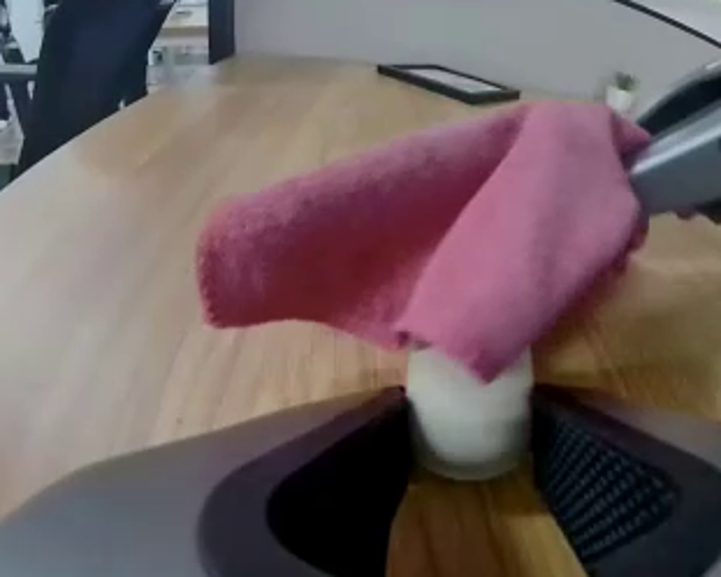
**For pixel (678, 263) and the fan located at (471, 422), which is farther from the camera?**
pixel (678, 263)

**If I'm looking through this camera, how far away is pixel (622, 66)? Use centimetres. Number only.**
52.1

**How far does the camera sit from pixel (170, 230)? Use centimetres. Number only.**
19.6

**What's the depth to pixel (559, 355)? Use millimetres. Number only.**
134

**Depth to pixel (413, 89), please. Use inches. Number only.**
18.2

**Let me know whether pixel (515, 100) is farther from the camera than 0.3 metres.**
yes

